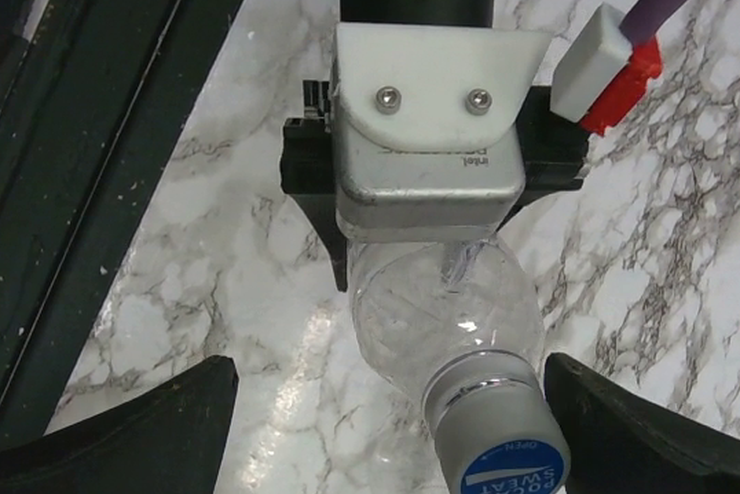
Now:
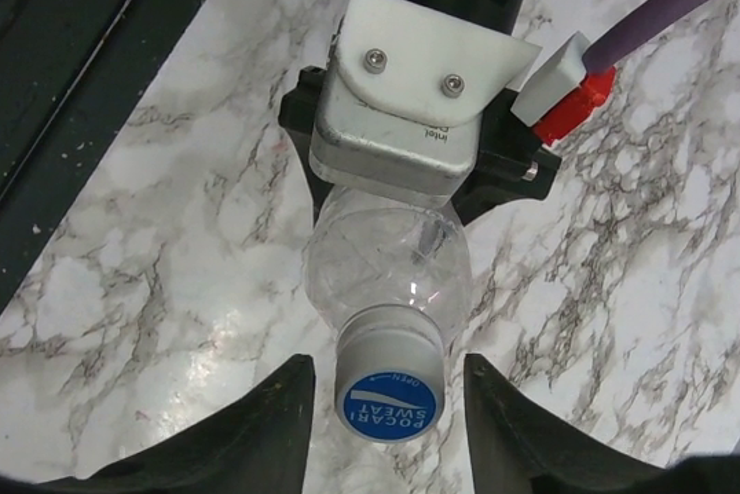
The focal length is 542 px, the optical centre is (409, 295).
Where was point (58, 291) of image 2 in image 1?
[127, 327]
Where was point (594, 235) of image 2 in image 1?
[677, 213]
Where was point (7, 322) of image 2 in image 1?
[86, 361]
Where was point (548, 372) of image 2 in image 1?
[634, 366]
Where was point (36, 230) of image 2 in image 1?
[103, 271]
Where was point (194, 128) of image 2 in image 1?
[236, 154]
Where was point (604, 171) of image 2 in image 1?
[683, 139]
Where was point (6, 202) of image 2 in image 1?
[72, 249]
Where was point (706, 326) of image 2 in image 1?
out of view
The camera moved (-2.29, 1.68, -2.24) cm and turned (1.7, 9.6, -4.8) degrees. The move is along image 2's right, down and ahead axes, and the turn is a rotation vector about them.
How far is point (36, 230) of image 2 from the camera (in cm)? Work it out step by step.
In image 1: (103, 271)
Lens distortion: small
Without the rotation = (103, 271) rotated by (-1.7, -9.6, 4.8) degrees = (-27, 253)
Shift in x = -27 − 36 = -63 px
Pixels from centre = -27 − 409 = -436 px
Depth = (focal length × move right − pixels from centre × move ahead) ÷ shift = (542 × (-2.29) − (-436) × (-2.24)) ÷ (-63) = (-1241.18 − 976.64) ÷ (-63) = -2217.82 ÷ (-63) = 35.2 cm
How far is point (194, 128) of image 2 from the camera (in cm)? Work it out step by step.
In image 1: (236, 154)
Lens distortion: small
Without the rotation = (236, 154) rotated by (-1.7, -9.6, 4.8) degrees = (144, 143)
Shift in x = 144 − 194 = -50 px
Pixels from centre = 144 − 409 = -265 px
Depth = (focal length × move right − pixels from centre × move ahead) ÷ shift = (542 × (-2.29) − (-265) × (-2.24)) ÷ (-50) = (-1241.18 − 593.6) ÷ (-50) = -1834.78 ÷ (-50) = 36.7 cm
